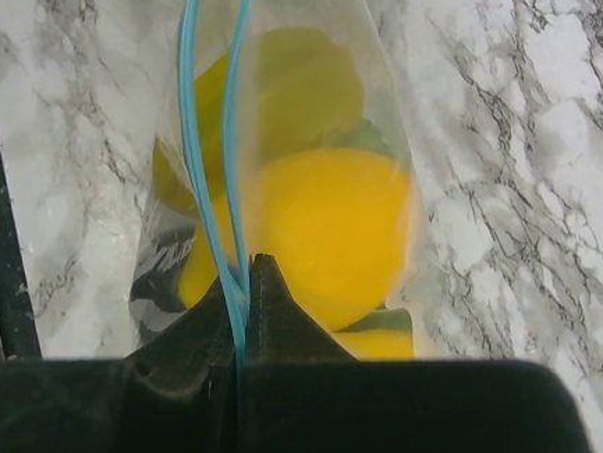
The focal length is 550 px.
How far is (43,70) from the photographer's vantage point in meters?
0.339

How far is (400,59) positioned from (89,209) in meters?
0.215

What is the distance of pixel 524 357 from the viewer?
324 mm

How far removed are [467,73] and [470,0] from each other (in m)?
0.050

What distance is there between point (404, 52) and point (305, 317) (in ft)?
0.930

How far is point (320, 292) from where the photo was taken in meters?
0.181

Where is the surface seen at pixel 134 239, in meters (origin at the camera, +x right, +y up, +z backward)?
(-0.101, -0.007, -0.327)

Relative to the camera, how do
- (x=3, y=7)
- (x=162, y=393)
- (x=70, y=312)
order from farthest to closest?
1. (x=3, y=7)
2. (x=70, y=312)
3. (x=162, y=393)

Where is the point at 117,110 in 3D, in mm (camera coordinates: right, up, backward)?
(-116, 73, -336)

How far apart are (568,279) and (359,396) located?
33.5 cm

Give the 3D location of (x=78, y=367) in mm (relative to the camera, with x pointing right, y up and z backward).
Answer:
(-14, -9, -34)

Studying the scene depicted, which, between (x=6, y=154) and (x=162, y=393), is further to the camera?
(x=6, y=154)

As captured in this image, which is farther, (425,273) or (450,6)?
(450,6)

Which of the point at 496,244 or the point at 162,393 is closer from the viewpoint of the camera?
the point at 162,393

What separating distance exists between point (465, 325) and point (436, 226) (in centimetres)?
6.0

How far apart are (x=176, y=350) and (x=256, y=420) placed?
0.177 ft

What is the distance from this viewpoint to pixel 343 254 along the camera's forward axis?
7.28 inches

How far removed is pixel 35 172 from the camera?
33.1cm

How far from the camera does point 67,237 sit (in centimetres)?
32.6

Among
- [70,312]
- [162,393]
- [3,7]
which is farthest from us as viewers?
[3,7]

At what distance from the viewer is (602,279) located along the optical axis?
0.330m

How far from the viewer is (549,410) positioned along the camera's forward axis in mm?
33

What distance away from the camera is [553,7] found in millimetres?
351
